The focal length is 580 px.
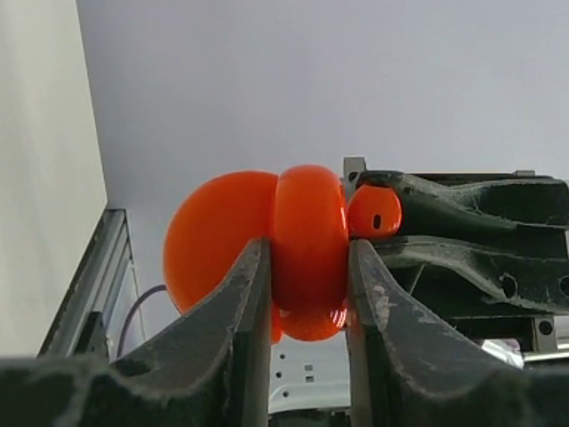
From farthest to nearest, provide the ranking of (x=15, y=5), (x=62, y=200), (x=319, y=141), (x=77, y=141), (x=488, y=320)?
(x=319, y=141)
(x=77, y=141)
(x=62, y=200)
(x=15, y=5)
(x=488, y=320)

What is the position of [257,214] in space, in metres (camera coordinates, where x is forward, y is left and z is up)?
(0.162, 0.007, 0.000)

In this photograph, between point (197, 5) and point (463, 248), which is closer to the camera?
point (463, 248)

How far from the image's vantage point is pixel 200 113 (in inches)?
29.10

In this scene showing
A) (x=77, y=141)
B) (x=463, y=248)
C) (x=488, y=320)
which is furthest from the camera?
(x=77, y=141)

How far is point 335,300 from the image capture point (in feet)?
0.470

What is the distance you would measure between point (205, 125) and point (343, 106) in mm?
180

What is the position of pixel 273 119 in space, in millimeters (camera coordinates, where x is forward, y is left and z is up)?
(747, 14, 122)

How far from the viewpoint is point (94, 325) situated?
0.577 m

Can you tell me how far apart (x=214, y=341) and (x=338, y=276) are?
6.2cm

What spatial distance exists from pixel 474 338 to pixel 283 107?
1.770 feet

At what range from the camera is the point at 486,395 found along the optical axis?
41mm

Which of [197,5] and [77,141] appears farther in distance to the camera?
[197,5]

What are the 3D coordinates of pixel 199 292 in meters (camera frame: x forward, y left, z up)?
(0.163, 0.023, -0.022)

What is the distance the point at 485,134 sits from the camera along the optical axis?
0.775 metres

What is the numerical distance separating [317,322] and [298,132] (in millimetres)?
627

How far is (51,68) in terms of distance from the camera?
530mm

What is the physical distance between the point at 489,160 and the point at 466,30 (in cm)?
18.8

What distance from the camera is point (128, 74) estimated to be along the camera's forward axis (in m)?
0.711

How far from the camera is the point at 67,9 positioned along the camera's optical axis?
58.2cm

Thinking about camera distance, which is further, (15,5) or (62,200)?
(62,200)

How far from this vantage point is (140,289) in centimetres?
85.0

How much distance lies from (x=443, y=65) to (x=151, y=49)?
1.210ft
